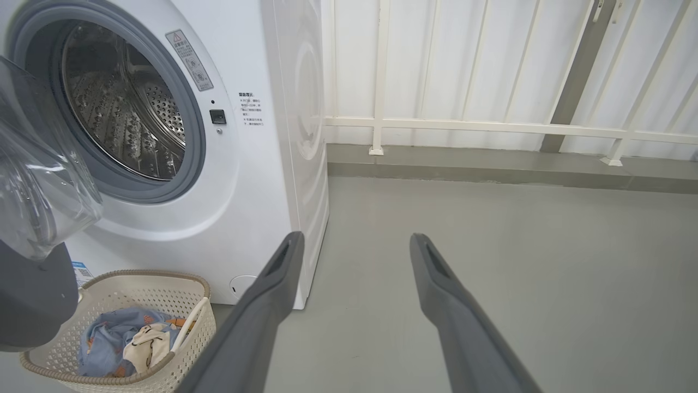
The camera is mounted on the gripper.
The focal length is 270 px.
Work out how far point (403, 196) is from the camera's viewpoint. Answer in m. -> In this image, the depth of point (403, 196) is roughly 1.059m.
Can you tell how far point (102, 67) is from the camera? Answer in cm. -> The distance from the camera to point (102, 67) is 53.7cm.
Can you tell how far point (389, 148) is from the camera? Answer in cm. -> From the lens, point (389, 148) is about 131.5cm away.
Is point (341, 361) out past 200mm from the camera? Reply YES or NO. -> YES
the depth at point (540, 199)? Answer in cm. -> The distance between the lens and point (540, 199) is 101.5cm.
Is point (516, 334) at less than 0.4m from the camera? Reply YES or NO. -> NO
